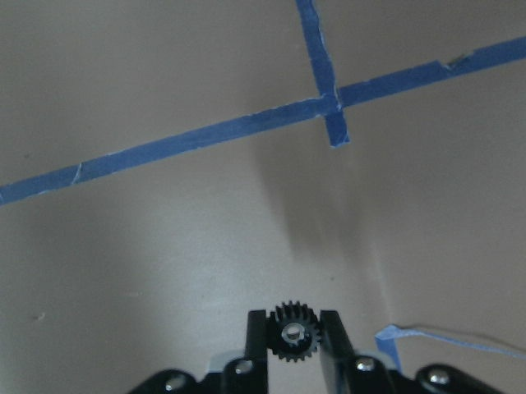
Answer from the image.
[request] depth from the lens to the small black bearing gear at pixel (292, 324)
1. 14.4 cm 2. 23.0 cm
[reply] 1.
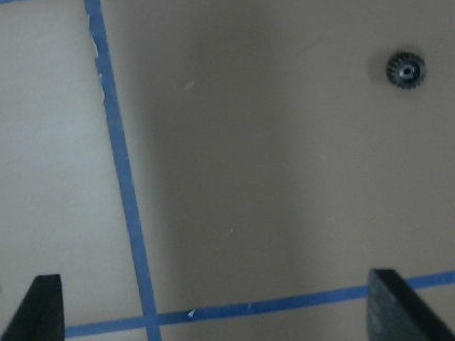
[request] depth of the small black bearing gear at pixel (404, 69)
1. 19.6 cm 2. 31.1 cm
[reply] 2.
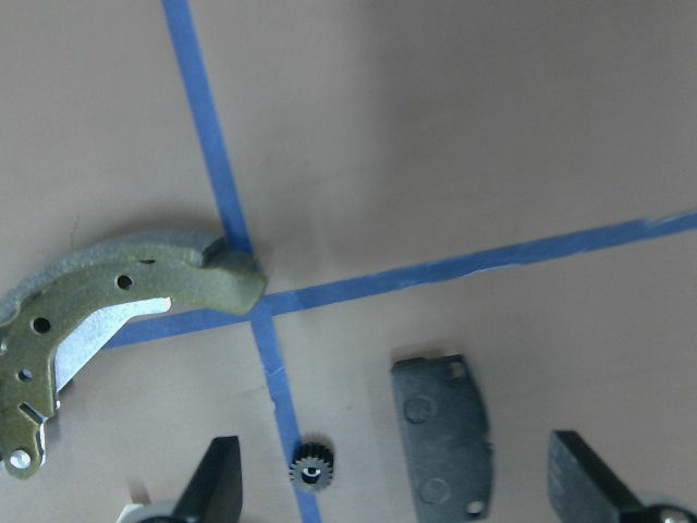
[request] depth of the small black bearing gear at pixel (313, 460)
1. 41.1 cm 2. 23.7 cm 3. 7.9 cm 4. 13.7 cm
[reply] 2.
